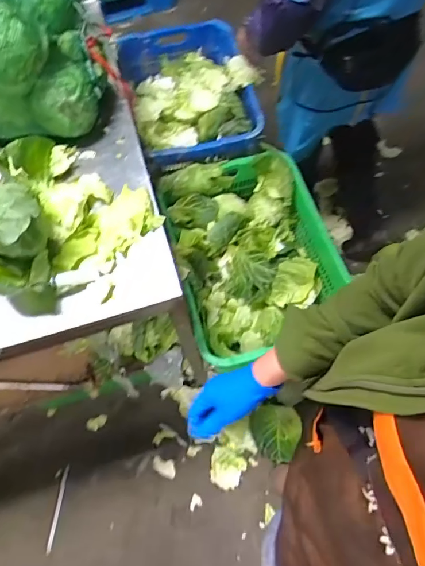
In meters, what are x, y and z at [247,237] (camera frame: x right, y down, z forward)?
(0.100, -0.130, 1.183)

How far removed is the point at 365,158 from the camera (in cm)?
171.6

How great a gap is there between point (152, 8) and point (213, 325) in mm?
2021

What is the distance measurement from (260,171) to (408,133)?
0.851m

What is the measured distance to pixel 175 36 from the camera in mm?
1429

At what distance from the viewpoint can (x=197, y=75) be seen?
1263 millimetres

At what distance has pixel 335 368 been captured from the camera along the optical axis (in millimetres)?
433

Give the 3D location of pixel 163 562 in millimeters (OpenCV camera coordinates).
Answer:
(-149, 845, 1244)

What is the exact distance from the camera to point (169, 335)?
1078 mm

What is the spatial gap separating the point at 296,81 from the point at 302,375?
0.829 metres

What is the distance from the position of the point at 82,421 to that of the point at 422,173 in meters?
1.635

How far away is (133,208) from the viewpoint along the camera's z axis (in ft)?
2.855

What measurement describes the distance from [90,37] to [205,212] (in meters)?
0.519

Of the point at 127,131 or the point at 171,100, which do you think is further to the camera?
the point at 171,100

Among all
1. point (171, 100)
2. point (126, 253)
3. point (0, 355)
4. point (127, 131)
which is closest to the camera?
point (0, 355)

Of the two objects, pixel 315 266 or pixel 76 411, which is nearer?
pixel 315 266

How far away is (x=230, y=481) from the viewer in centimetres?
132.5

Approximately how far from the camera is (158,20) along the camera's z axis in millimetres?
2354

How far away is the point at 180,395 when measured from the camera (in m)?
1.433

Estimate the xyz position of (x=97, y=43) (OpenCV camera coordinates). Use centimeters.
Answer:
(-28.7, -59.8, 102.6)

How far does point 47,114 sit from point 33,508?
119.4 cm

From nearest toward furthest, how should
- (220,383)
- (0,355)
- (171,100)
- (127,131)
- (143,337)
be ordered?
1. (220,383)
2. (0,355)
3. (127,131)
4. (143,337)
5. (171,100)

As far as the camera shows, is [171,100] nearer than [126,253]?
No
